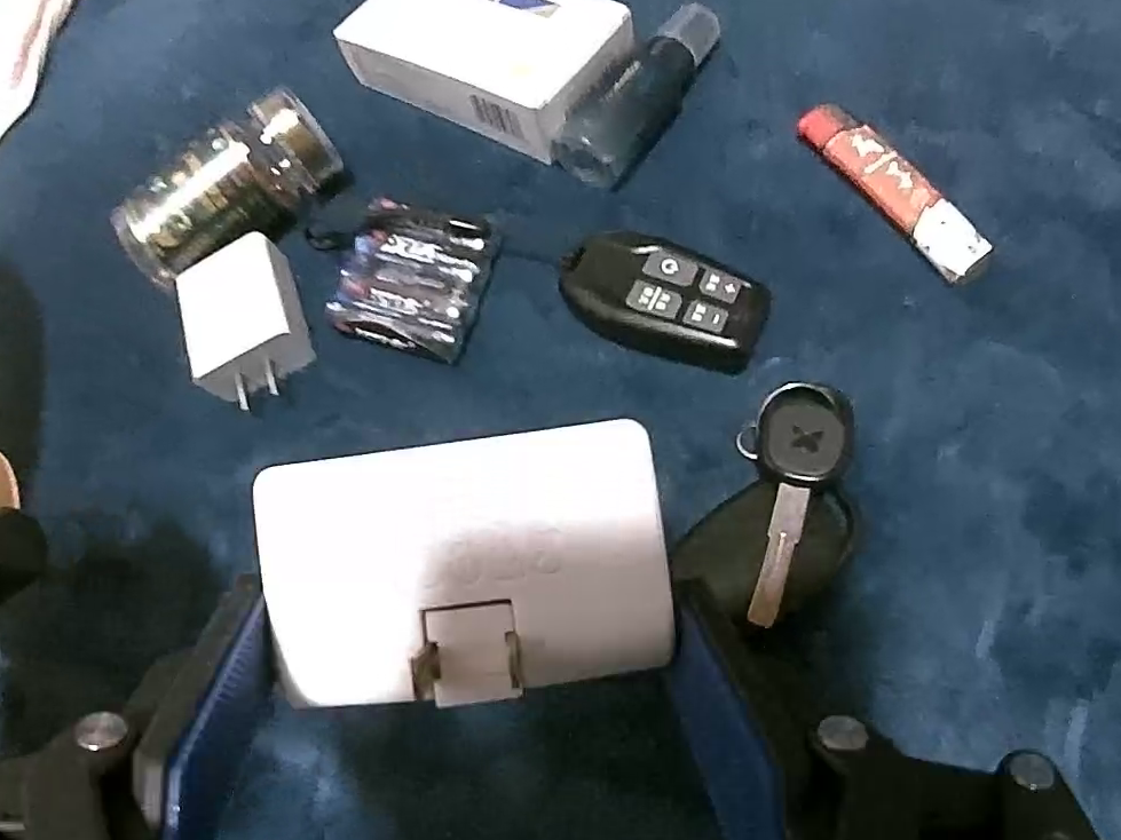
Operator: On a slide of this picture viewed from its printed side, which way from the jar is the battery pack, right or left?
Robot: right
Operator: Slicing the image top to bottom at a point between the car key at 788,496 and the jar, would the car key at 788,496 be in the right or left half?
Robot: right
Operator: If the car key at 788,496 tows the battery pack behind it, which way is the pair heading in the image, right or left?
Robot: right
